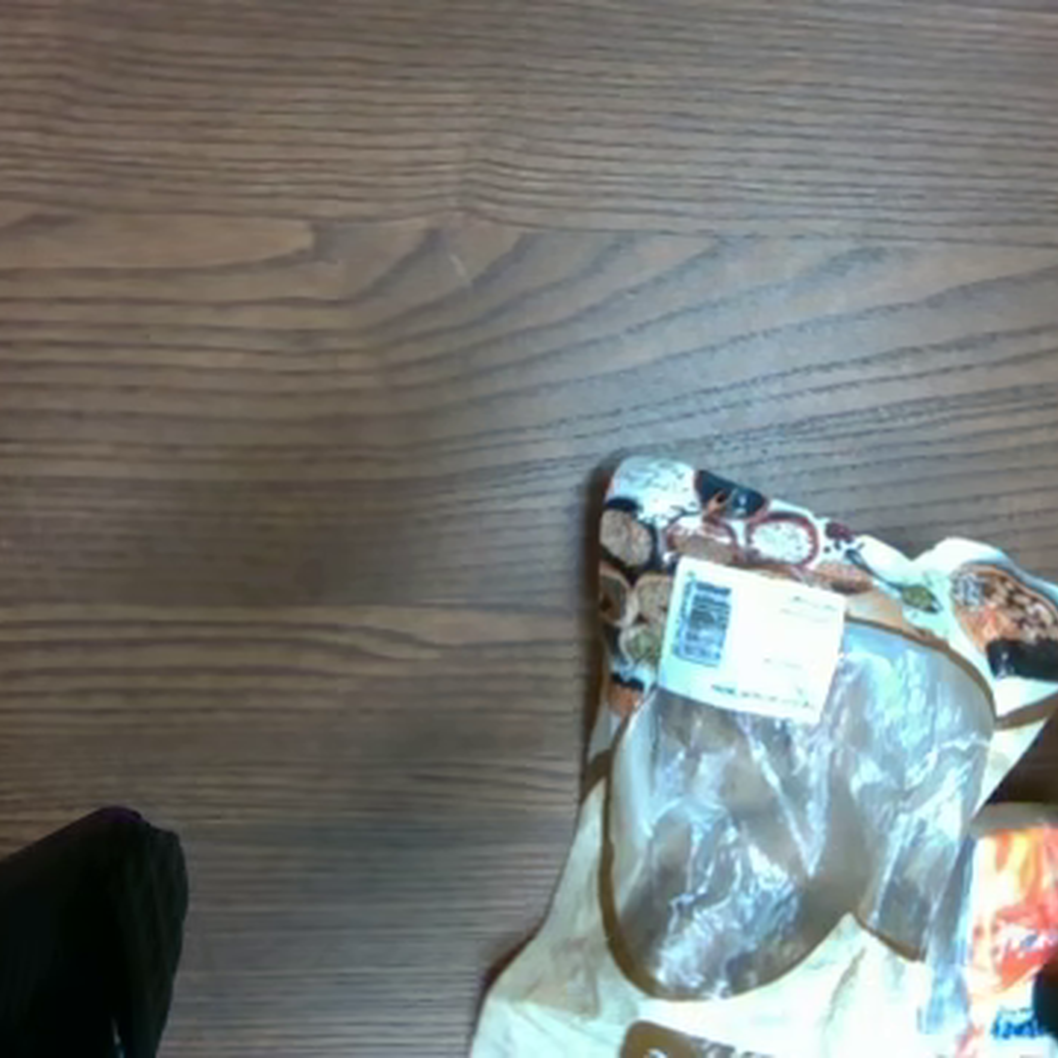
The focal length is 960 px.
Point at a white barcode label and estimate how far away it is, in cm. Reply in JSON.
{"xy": [753, 627], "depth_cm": 27.0}
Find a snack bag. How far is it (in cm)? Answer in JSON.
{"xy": [833, 665], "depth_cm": 27.1}
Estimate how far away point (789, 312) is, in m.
0.316
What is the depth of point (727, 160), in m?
0.312
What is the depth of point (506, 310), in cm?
30.6
